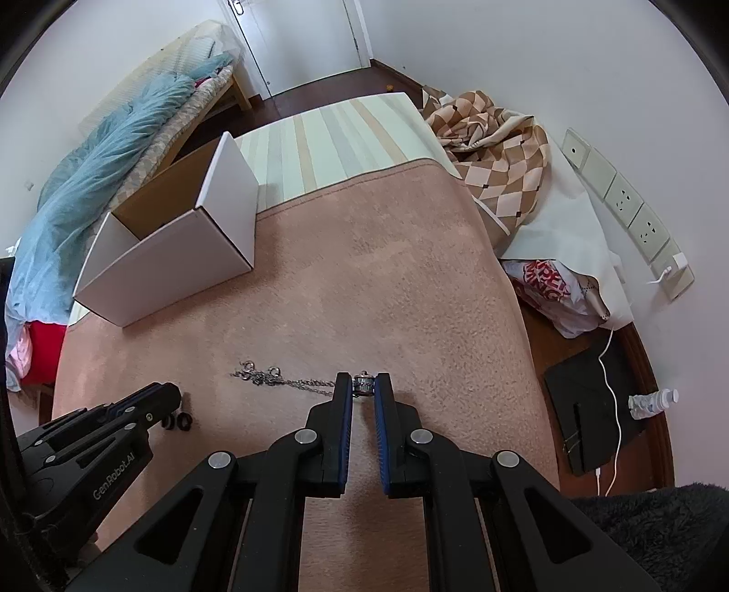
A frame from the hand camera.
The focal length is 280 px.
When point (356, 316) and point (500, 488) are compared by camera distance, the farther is point (356, 316).
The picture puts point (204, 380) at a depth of seventeen centimetres.
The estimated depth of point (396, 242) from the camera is eighteen centimetres.
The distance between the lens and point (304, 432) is eight centimetres.
